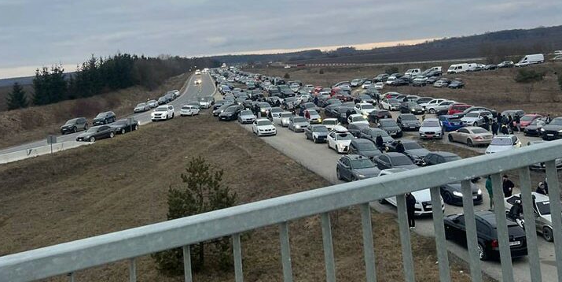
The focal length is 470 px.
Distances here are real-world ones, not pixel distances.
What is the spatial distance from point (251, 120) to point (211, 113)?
38.7ft

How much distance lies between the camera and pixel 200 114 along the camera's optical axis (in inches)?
2417

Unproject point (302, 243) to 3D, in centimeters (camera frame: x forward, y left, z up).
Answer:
(924, -41, -201)

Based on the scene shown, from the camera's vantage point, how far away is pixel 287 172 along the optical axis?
28.6m

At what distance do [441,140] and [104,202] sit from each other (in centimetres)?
2464

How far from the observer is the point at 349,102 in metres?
60.8

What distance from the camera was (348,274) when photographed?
10.6 meters

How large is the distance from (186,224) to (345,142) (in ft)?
102

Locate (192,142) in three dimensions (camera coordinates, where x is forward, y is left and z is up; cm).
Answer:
(4400, 823, -18)

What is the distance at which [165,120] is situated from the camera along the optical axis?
181 feet

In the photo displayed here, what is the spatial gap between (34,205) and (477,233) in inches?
1245

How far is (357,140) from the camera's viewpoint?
30820 millimetres

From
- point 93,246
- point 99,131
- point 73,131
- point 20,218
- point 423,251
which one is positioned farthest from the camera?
point 73,131

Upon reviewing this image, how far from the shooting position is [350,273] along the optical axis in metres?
9.94

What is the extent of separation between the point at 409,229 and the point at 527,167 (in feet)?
2.71

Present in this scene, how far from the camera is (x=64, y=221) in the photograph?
2616 centimetres

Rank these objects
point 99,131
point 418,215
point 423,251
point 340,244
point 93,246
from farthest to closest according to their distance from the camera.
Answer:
point 99,131
point 340,244
point 423,251
point 418,215
point 93,246

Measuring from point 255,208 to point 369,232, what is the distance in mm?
629

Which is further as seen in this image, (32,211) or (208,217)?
(32,211)

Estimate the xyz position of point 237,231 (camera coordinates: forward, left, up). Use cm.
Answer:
(207, 19, -40)

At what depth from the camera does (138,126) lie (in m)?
50.7

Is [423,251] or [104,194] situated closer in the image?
[423,251]

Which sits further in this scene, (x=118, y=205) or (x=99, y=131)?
(x=99, y=131)
